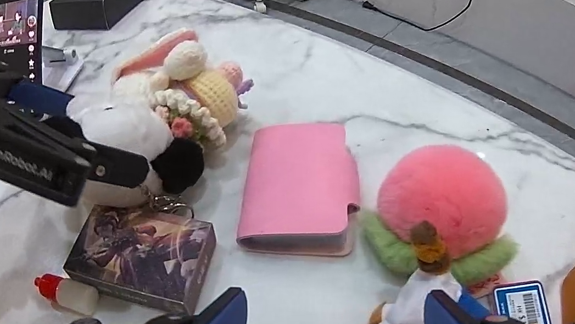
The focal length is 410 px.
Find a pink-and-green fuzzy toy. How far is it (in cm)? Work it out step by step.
Position in the image: (443, 185)
Edges: (365, 234), (506, 202)
Span in pixels = sqrt((506 - 365)^2 + (234 - 202)^2) = 145 px
Real span ≈ 8.9 cm
Distance from the camera = focal length * real span / span in pixels = 410 * 8.9 / 145 = 25.2 cm
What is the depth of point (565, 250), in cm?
29.4
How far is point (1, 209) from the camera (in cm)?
25.5
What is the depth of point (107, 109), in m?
0.222
